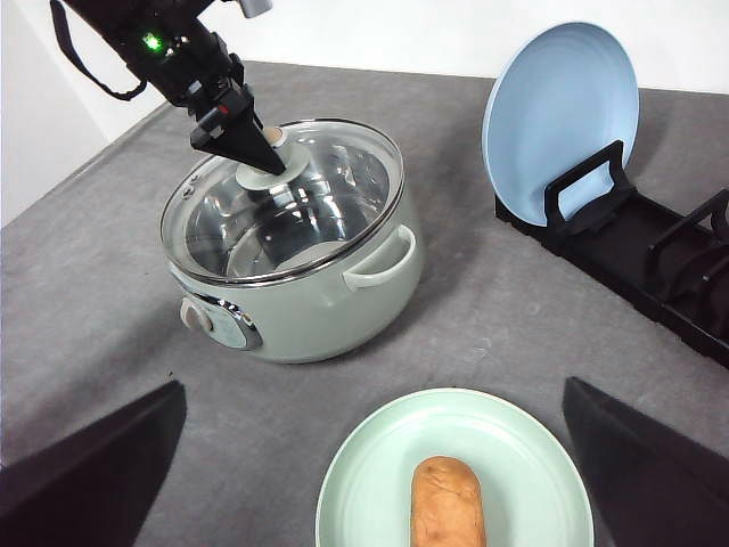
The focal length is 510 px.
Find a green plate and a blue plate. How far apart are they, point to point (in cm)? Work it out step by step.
Green plate: at (532, 489), depth ≈ 39.1 cm
Blue plate: at (563, 99), depth ≈ 53.4 cm
Gap in the image plane ≈ 35.0 cm
Depth gap = 53.4 − 39.1 = 14.3 cm
Total distance = √(gap in the image plane² + depth gap²) = √(35.0² + 14.3²) = 37.8 cm
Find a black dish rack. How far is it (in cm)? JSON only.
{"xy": [649, 253], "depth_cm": 44.5}
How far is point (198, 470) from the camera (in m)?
0.47
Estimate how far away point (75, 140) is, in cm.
149.7
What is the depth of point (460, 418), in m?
0.44
